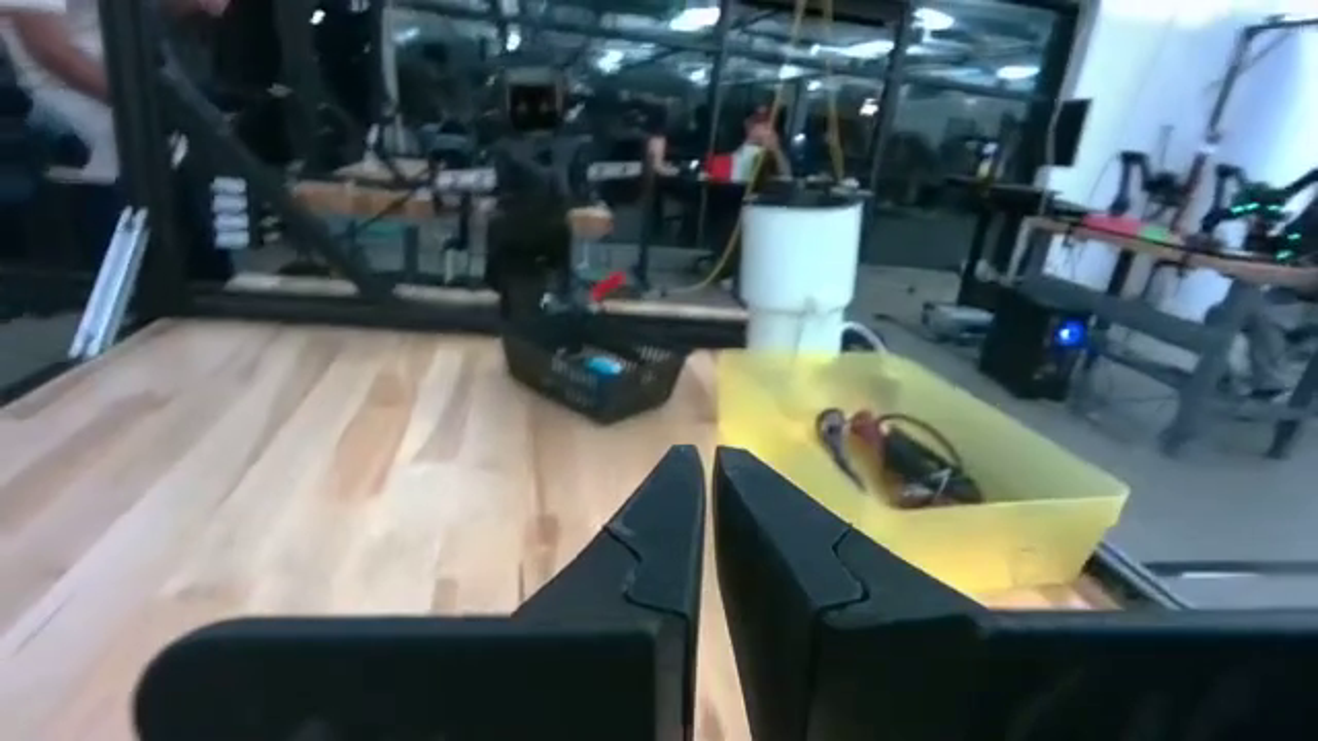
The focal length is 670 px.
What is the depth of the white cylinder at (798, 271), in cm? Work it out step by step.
Real size ≈ 10.3 cm
Edge pixels: (740, 267), (855, 275)
Apparent size = sqrt((855 - 740)^2 + (275 - 267)^2) = 115 px
Distance from the camera = focal length * real size / apparent size = 670 * 10.3 / 115 = 60.0 cm
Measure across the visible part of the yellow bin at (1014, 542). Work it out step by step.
Real size ≈ 29.1 cm
Edge pixels: (722, 353), (1085, 561)
Apparent size = sqrt((1085 - 722)^2 + (561 - 353)^2) = 418 px
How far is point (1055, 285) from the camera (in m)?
3.284
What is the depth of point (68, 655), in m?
0.285
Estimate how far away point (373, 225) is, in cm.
168.3
